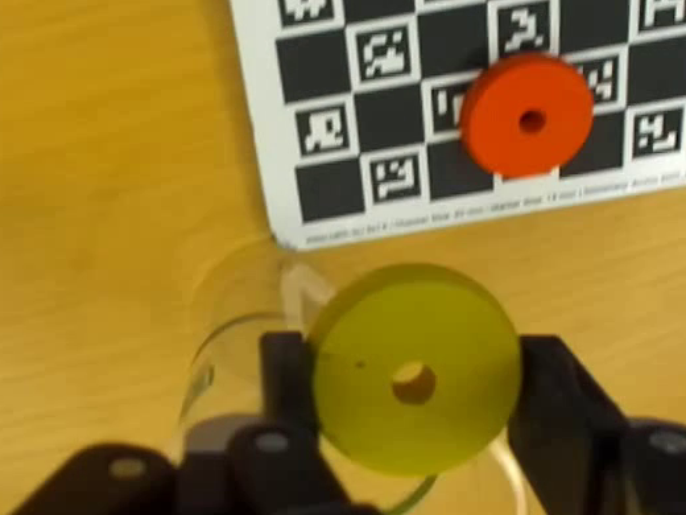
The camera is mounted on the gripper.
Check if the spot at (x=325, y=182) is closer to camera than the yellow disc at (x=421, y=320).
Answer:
no
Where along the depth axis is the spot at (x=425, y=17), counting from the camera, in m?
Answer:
0.274 meters
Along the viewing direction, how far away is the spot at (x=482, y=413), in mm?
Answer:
169 millimeters
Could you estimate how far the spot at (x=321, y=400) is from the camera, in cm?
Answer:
16.4 centimeters
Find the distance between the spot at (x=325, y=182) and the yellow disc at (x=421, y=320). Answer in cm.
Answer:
13.7 centimeters
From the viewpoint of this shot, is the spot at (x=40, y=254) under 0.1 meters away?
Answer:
no
